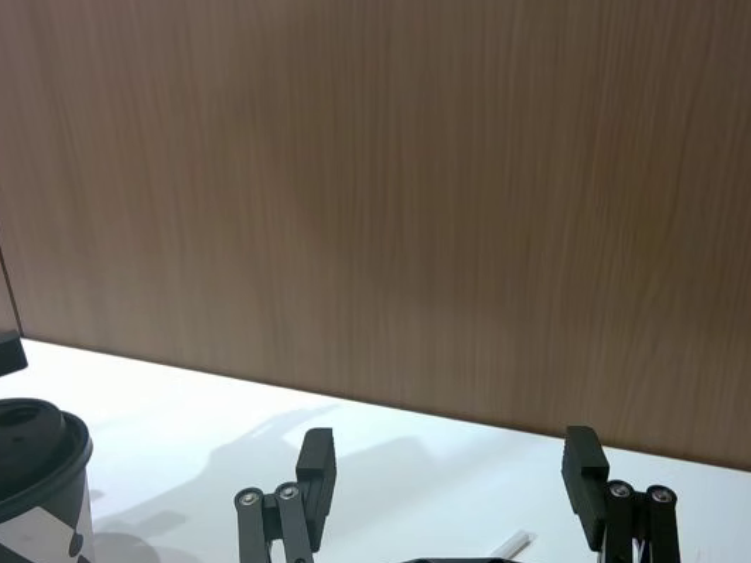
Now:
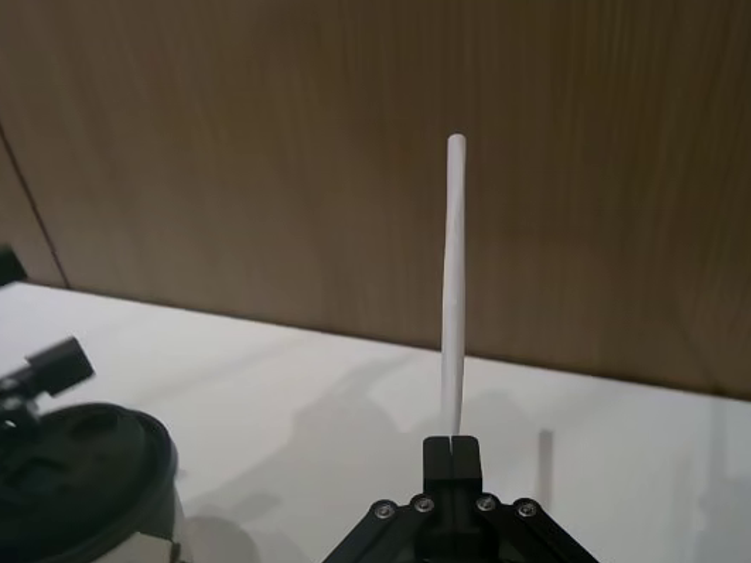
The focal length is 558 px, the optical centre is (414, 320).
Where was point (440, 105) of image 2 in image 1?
[366, 179]
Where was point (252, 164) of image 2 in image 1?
[205, 224]
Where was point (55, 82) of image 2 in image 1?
[39, 146]
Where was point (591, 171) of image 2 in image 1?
[491, 238]
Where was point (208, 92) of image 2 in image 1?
[172, 160]
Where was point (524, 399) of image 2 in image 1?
[434, 444]
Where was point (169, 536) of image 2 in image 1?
[72, 524]
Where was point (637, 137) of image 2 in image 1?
[525, 211]
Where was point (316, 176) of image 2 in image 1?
[260, 236]
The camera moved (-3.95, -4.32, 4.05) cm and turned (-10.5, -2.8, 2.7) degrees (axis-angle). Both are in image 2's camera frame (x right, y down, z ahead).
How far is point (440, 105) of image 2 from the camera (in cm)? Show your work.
Match in image 1: (366, 179)
Lens distortion: small
Corrected for the turn = (366, 179) rotated by (10.5, 2.8, -2.7) degrees = (382, 66)
Shift in x = 382 - 440 = -58 px
Pixels from centre = 382 - 414 = -32 px
Depth = (focal length * move right - pixels from centre * move ahead) / shift = (558 * (-3.95) - (-32) * 4.05) / (-58) = (-2204.1 - (-129.6)) / (-58) = -2074.5 / (-58) = 35.8 cm
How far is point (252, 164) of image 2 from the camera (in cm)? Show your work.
Match in image 1: (205, 224)
Lens distortion: small
Corrected for the turn = (205, 224) rotated by (10.5, 2.8, -2.7) degrees = (220, 127)
Shift in y = 127 - 164 = -37 px
Pixels from centre = 127 - 320 = -193 px
Depth = (focal length * move down - pixels from centre * move ahead) / shift = (558 * (-4.32) - (-193) * 4.05) / (-37) = (-2410.56 - (-781.65)) / (-37) = -1628.91 / (-37) = 44.0 cm
